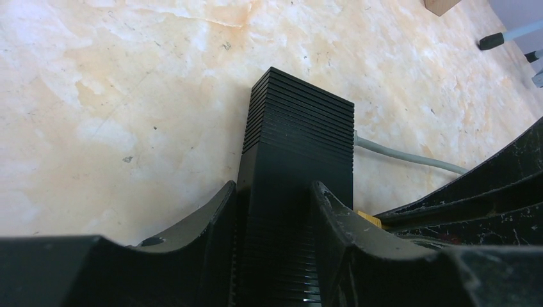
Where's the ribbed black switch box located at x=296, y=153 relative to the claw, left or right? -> right
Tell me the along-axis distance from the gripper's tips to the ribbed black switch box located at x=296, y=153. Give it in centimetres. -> 1.7 cm
